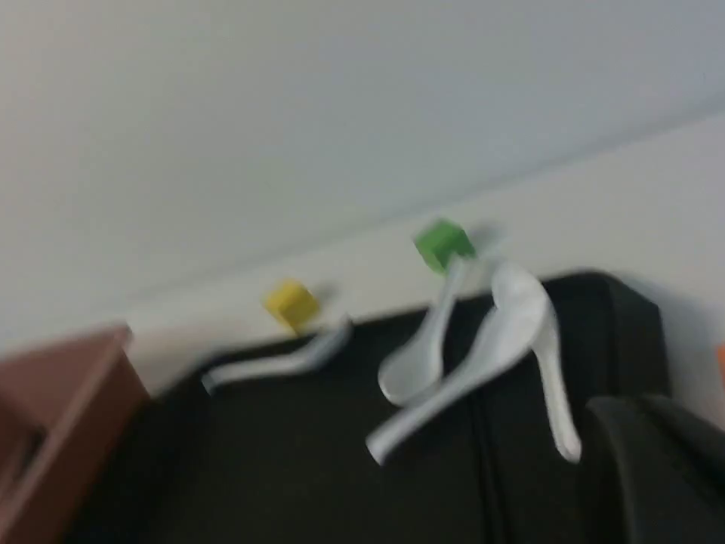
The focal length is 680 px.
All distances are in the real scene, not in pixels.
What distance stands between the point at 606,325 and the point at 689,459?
0.335m

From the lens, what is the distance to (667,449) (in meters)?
0.101

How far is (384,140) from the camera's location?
57.5cm

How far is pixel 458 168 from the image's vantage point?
1.927 feet

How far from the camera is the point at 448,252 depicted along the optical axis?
1.666 feet

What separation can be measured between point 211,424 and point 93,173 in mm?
274

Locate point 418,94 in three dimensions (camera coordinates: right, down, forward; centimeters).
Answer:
(4.4, -14.0, 54.4)

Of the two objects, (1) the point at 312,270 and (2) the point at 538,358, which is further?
(1) the point at 312,270

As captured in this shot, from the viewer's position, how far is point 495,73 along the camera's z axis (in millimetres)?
526

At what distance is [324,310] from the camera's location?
0.566 metres

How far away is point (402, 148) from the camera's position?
579 millimetres

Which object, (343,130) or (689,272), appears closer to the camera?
(689,272)

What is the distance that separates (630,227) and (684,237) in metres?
0.038

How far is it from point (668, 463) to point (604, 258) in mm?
387

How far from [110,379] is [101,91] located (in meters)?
0.243

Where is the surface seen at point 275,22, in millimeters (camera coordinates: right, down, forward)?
(-66, -189, 518)

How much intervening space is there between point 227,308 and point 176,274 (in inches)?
4.24

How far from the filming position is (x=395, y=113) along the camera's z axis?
0.558m

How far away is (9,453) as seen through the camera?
1.861ft

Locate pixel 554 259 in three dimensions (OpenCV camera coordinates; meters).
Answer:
(0.135, -0.009, 0.486)

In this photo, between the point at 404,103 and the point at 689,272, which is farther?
the point at 404,103
